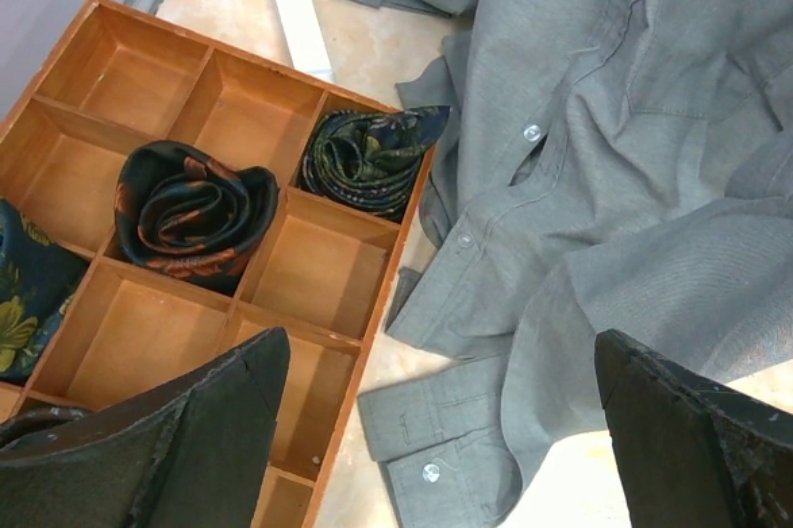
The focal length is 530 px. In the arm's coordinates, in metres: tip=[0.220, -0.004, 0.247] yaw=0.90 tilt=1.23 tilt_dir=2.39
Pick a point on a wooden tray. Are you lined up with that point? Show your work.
Wooden tray: pixel (127, 78)
Spot straight below the gripper: (368, 415)
Gap right in the picture ≈ -0.195 m
Gap up in the picture ≈ 0.240 m
Picture right, in the arm's axes = (cos(yaw), sin(yaw)) = (cos(0.90), sin(0.90)) = (0.622, 0.783)
Picture up, in the arm's axes = (-sin(yaw), cos(yaw)) = (-0.783, 0.622)
Move = gap right × picture right + gap up × picture up = -0.195 × (0.622, 0.783) + 0.240 × (-0.783, 0.622) = (-0.309, -0.003) m
Goal = tip + move = (0.220, -0.004) + (-0.309, -0.003) = (-0.089, -0.007) m
Length of the move = √((-0.309)² + (-0.003)²) = 0.309 m
Lined up (within 0.02 m)? 0.309 ≥ 0.02, so no
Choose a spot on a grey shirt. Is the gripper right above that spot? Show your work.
Grey shirt: pixel (653, 178)
Spot straight below the gripper: (368, 415)
Gap right in the picture ≈ 0.146 m
Gap up in the picture ≈ 0.123 m
Picture right, in the arm's axes = (cos(yaw), sin(yaw)) = (cos(0.90), sin(0.90)) = (0.622, 0.783)
Picture up, in the arm's axes = (-sin(yaw), cos(yaw)) = (-0.783, 0.622)
Move = gap right × picture right + gap up × picture up = 0.146 × (0.622, 0.783) + 0.123 × (-0.783, 0.622) = (-0.005, 0.191) m
Goal = tip + move = (0.220, -0.004) + (-0.005, 0.191) = (0.215, 0.187) m
Length of the move = √((-0.005)² + 0.191²) = 0.191 m
Lined up (within 0.02 m)? 0.191 ≥ 0.02, so no
